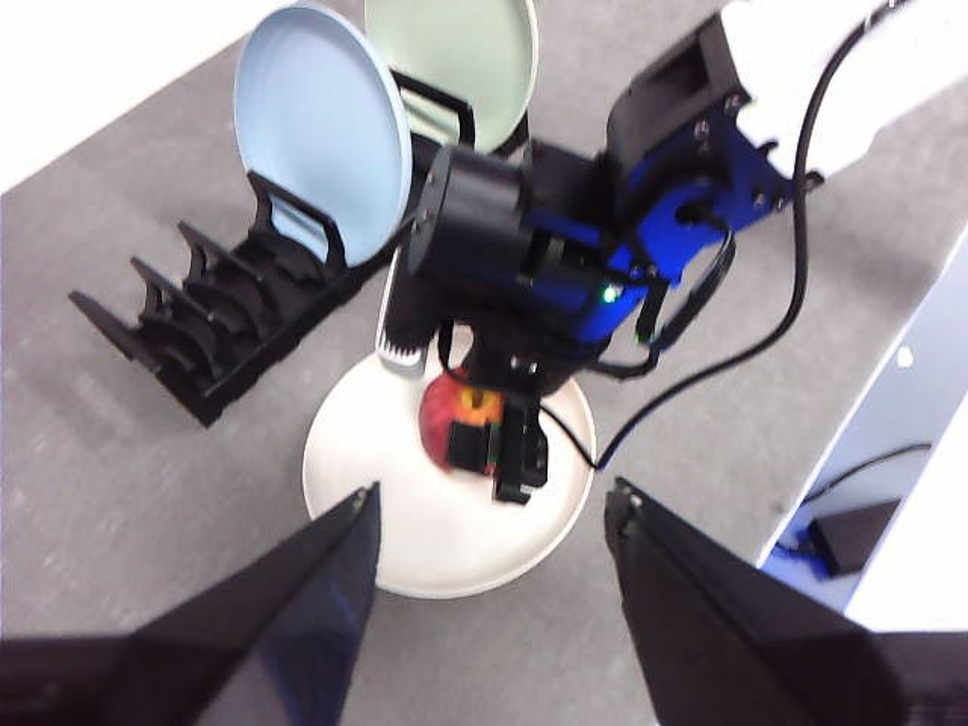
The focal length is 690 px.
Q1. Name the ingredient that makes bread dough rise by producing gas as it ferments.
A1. Yeast

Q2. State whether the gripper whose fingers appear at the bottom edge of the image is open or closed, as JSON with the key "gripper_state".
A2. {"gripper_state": "open"}

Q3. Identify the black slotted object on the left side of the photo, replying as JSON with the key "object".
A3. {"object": "dish rack"}

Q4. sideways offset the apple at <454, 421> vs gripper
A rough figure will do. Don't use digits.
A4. Left: twenty-six millimetres

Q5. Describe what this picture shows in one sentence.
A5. A black robotic arm reaches over a round cream plate with a red fruit on it, beside a black rack holding a light blue and a pale green plate on a grey surface, while the dark jaws of another gripper show at the bottom edge.

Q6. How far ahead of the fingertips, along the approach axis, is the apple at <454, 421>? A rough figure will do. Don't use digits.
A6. Two hundred seventy-nine millimetres

